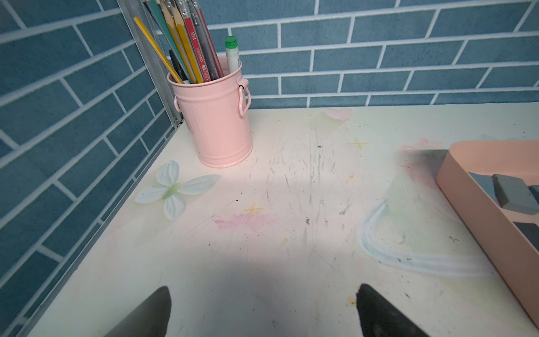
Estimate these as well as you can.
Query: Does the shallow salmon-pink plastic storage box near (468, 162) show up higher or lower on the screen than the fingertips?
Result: higher
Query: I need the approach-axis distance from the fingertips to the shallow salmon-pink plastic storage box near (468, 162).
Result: ~157mm
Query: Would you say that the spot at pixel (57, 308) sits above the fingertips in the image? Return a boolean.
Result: false
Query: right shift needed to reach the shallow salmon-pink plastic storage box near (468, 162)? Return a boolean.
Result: true
